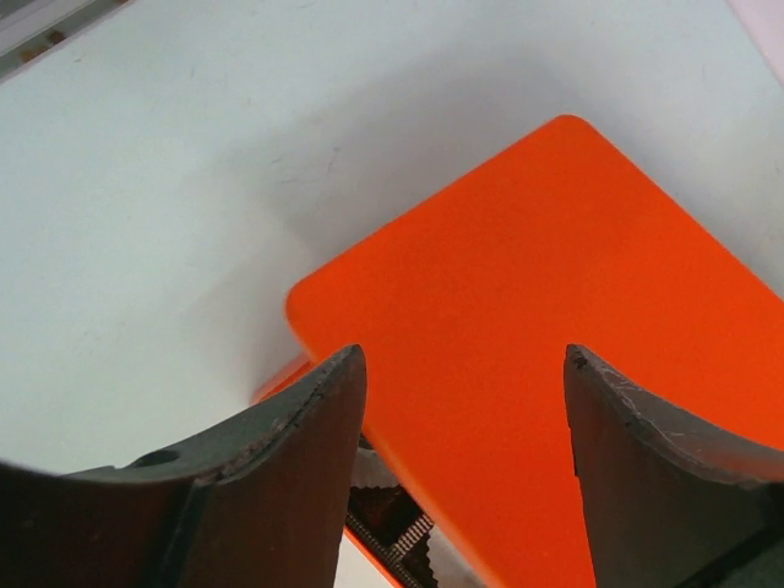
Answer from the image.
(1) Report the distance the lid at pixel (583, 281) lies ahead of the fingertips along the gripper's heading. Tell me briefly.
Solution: Around 3.5 inches to go.
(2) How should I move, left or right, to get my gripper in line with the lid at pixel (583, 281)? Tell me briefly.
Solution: My answer: right.
